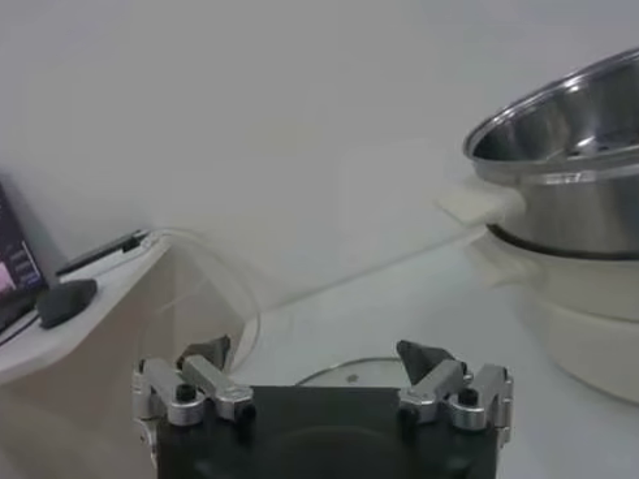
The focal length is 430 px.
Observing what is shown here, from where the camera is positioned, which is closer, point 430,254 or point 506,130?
point 506,130

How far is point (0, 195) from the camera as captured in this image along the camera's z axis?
2.397 ft

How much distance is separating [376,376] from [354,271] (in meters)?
0.276

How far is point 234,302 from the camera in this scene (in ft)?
2.637

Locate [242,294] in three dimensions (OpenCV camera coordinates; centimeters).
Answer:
(-14.5, 10.4, 79.7)

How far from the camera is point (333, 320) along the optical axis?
2.190ft

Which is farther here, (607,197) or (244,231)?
(244,231)

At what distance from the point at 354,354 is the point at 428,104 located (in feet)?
1.287

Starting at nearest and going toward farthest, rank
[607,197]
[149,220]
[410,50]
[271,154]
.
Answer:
[607,197]
[410,50]
[271,154]
[149,220]

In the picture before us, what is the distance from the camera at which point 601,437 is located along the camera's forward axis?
13.55 inches

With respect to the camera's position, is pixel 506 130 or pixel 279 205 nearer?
pixel 506 130

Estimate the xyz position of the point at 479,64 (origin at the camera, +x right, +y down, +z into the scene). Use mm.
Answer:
(236, -259, 644)

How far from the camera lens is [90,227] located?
0.770 meters

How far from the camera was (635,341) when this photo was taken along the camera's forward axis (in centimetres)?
31.2

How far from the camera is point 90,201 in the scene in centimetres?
75.2

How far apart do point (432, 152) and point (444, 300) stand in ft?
0.791

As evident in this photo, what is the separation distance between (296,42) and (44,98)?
43.3 cm

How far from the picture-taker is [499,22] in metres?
0.622

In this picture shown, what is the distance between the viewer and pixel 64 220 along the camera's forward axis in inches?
30.28

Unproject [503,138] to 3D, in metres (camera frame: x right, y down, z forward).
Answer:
(0.194, -0.107, 0.463)

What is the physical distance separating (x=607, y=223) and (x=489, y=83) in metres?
0.442

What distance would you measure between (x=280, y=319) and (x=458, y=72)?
0.488 meters

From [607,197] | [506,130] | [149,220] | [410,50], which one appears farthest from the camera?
[149,220]
